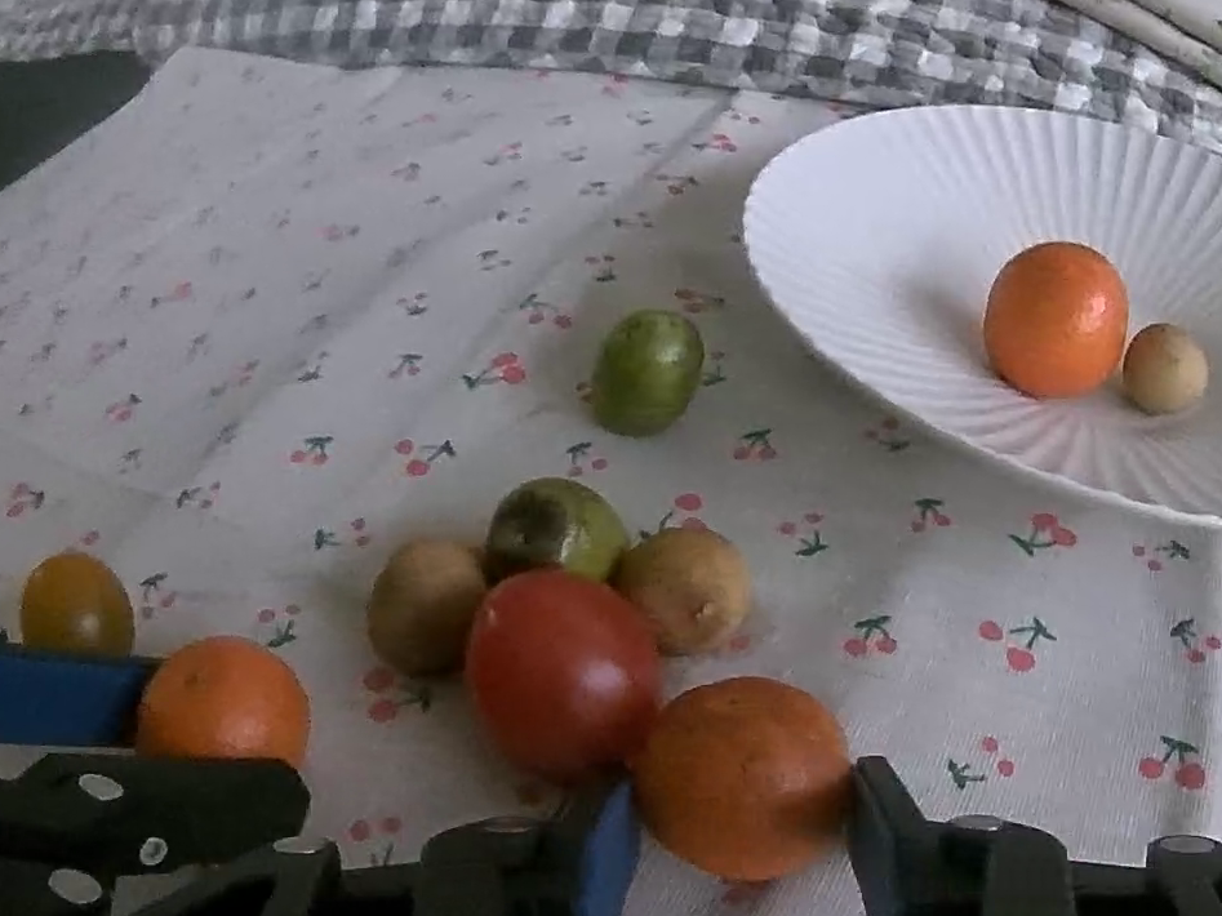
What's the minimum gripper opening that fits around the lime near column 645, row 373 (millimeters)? 27
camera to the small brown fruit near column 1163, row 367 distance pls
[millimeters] 242
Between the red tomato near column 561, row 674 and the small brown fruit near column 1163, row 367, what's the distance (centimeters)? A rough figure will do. 18
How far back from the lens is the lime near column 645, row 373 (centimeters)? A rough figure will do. 23
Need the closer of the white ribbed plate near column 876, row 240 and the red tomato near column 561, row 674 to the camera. red tomato
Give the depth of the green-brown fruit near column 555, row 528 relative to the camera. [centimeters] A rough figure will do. 19
